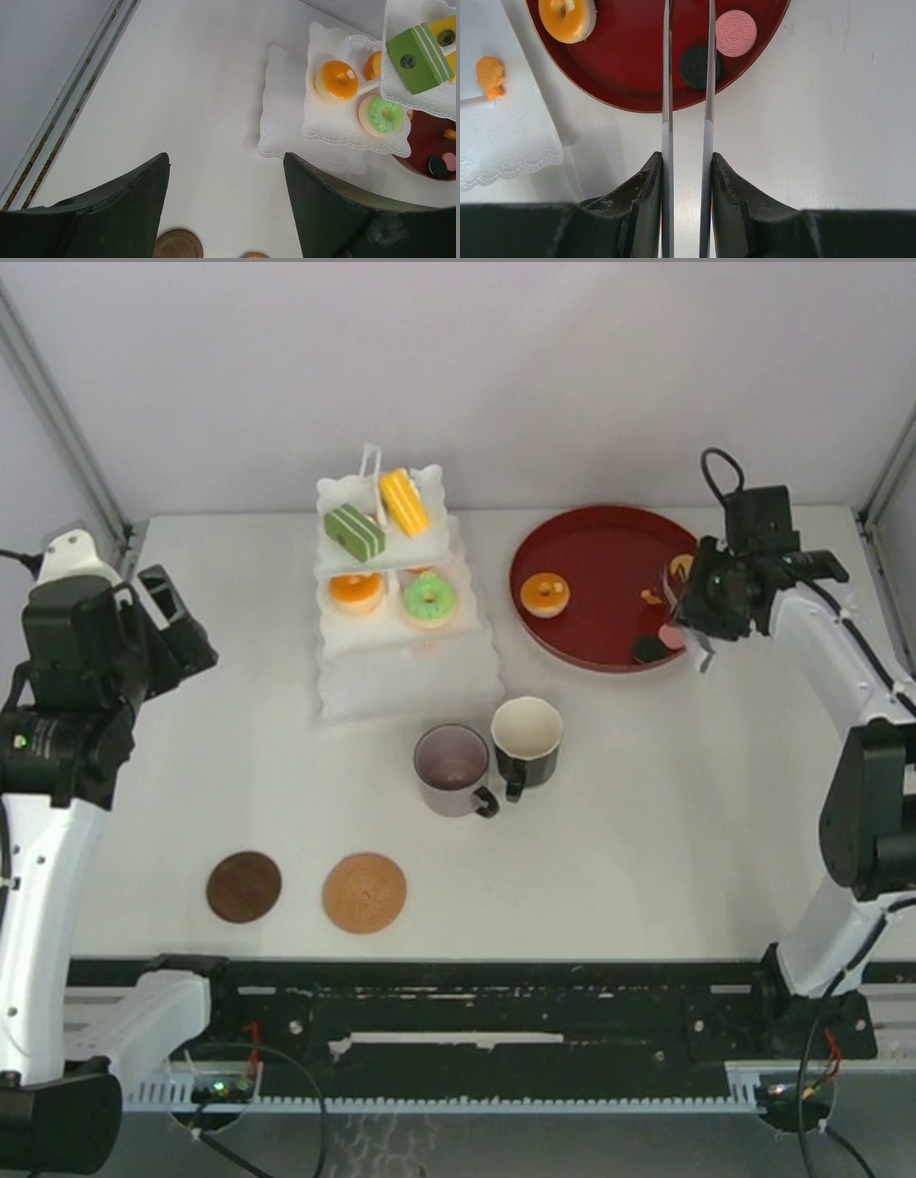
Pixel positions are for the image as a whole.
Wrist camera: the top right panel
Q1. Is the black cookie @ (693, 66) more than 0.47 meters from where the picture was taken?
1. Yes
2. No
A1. 2. No

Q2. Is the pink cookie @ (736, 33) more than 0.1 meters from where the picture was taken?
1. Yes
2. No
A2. 1. Yes

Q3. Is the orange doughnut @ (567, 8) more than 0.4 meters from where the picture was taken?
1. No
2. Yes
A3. 1. No

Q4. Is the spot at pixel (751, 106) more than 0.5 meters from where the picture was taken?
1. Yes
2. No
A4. 2. No

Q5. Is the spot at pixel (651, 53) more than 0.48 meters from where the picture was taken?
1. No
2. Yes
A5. 1. No

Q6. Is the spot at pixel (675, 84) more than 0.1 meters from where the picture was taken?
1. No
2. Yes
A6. 2. Yes

